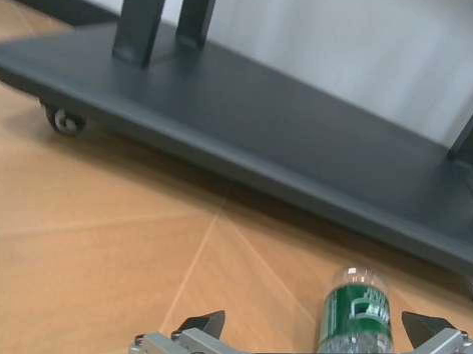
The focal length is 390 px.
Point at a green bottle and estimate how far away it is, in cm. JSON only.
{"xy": [357, 311], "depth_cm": 31.0}
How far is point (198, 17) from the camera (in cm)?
62.7
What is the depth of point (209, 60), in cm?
61.1
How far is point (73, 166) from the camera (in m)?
0.411
